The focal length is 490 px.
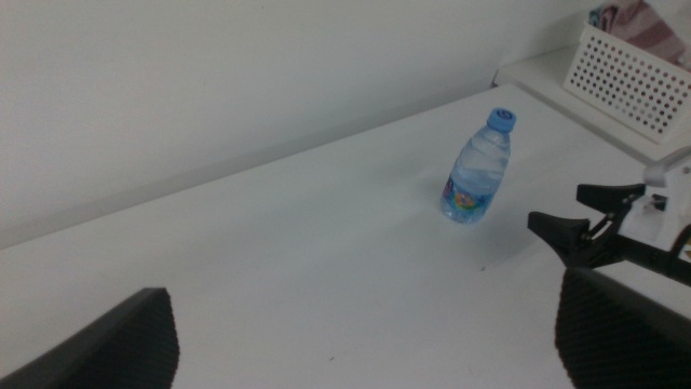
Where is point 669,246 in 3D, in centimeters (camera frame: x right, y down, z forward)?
(29.7, 4.8, 45.0)

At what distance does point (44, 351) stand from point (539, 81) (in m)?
0.959

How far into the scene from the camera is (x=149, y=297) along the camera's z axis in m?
0.111

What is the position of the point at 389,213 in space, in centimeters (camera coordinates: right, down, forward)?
(5.9, 2.6, 66.6)

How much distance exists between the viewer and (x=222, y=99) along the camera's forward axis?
2.199ft

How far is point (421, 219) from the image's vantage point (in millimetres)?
663

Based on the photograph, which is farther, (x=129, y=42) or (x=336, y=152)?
(x=336, y=152)

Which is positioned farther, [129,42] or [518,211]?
[518,211]

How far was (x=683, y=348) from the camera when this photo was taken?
0.077 m

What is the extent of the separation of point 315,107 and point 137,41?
0.995 ft

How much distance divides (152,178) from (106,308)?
21.9cm

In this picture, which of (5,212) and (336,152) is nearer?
(5,212)

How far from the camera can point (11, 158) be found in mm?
546

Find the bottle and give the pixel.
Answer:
(476, 169)

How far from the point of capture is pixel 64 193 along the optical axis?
0.616 m

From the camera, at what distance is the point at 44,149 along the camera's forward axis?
56.4 cm

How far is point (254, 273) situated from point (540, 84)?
0.736 meters

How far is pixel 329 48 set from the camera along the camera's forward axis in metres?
0.727
